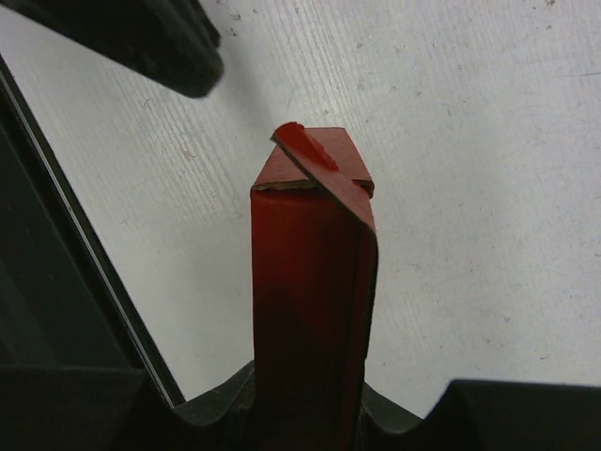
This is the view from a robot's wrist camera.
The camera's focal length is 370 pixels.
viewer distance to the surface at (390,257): 0.208 m
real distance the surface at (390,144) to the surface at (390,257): 0.062 m
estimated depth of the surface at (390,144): 0.195 m
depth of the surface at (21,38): 0.179 m
